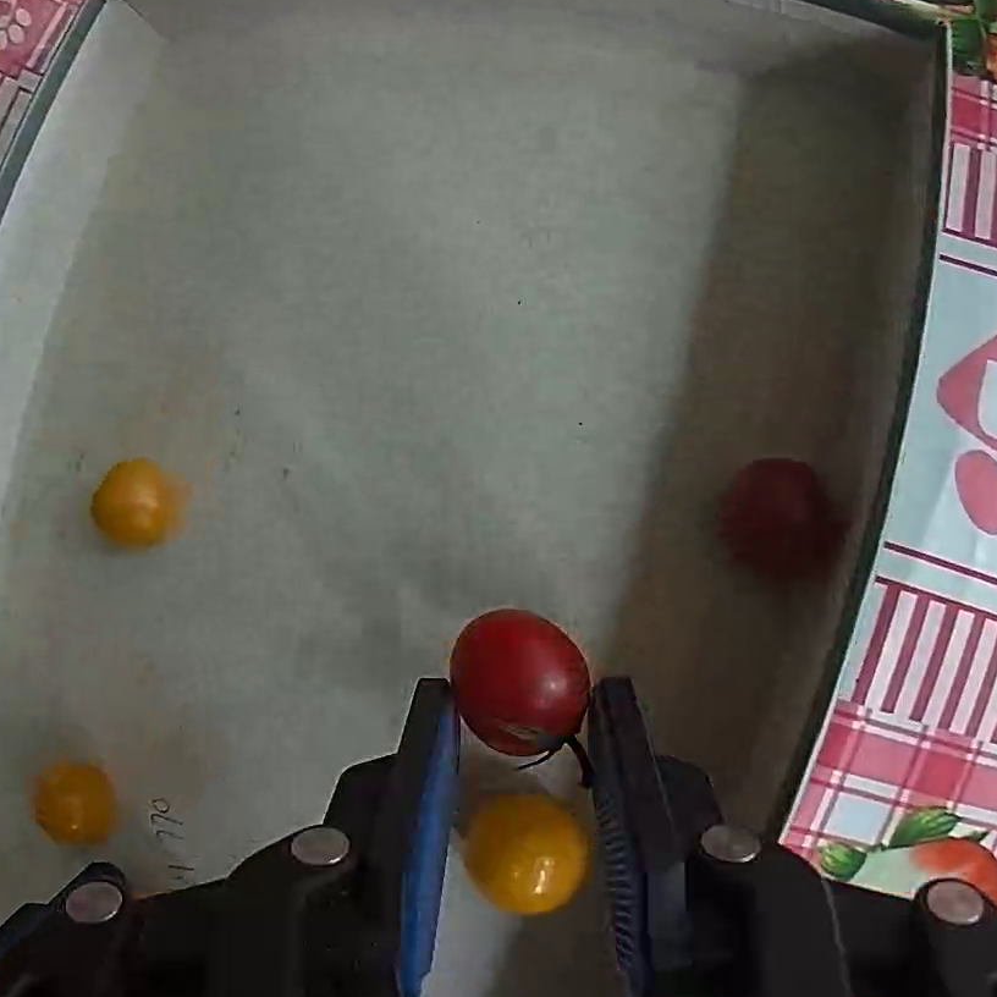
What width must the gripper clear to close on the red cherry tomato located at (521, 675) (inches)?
0.9 inches.
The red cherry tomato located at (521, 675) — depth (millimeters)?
113 millimeters.
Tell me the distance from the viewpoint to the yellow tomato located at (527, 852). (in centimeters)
12.3 centimeters.
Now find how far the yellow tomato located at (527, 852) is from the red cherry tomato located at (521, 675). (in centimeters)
3.6 centimeters.
